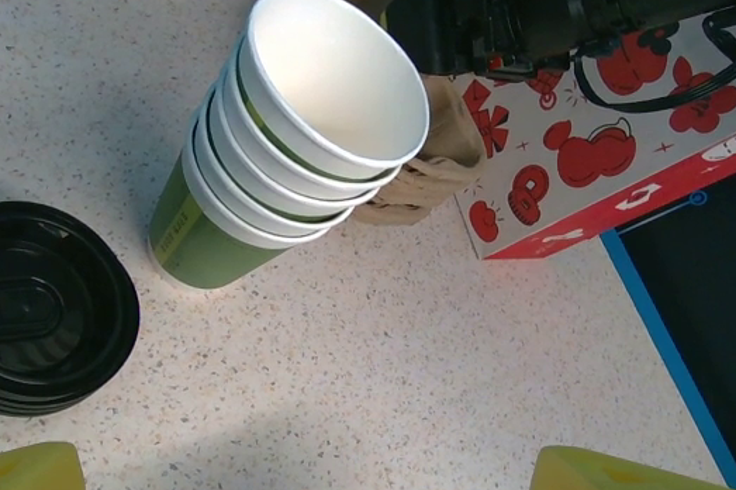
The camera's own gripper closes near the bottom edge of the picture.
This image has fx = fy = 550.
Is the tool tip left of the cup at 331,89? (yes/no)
Yes.

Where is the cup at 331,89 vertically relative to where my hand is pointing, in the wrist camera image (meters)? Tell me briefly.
0.031 metres up.

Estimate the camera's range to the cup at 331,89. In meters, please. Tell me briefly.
I'd say 0.261 metres.

